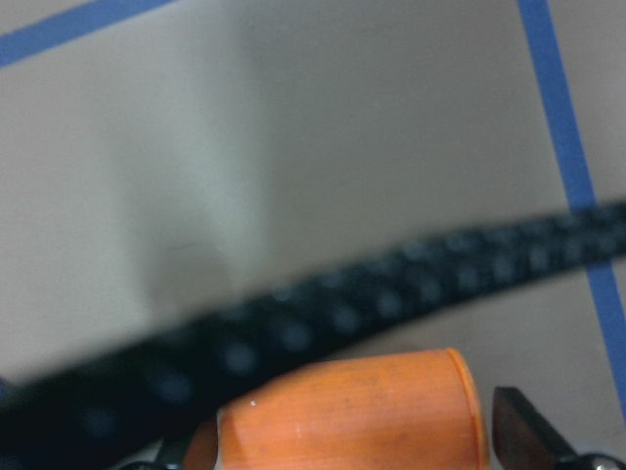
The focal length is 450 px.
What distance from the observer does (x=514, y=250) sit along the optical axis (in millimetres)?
170

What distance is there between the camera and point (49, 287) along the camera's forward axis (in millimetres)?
172

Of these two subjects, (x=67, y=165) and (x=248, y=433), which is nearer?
(x=248, y=433)

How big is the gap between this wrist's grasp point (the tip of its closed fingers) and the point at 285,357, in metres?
0.027

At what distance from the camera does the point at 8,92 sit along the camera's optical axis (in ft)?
0.527

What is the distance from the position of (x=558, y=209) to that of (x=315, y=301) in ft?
0.315

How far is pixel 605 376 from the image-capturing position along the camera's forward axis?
178 millimetres

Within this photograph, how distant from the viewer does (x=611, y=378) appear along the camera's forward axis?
0.585 ft

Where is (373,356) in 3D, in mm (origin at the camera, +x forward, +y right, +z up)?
(159, 20, -42)

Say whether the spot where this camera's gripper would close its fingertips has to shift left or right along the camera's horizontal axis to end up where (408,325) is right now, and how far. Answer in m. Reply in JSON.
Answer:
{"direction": "right", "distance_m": 0.023}

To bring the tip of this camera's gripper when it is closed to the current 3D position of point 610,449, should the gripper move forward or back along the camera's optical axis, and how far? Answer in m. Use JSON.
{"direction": "forward", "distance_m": 0.023}

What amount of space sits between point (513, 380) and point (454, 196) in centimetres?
7.7

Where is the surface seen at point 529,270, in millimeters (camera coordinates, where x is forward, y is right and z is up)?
(171, 81, -13)

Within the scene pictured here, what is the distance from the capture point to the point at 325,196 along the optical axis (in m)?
0.167

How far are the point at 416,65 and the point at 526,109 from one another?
0.140 feet

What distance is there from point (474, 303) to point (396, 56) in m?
0.095

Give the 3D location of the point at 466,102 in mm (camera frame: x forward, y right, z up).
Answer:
(161, 53, 48)

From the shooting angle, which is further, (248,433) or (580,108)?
(580,108)

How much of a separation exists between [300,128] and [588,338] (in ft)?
0.447

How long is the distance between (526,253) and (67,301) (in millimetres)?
175

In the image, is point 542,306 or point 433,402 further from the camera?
point 542,306

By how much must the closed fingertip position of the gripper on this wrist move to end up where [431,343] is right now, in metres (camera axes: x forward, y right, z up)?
(0.016, 0.033, 0.016)

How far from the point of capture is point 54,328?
0.574ft

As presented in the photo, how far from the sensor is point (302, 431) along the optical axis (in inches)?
5.41

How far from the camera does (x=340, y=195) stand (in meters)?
0.167
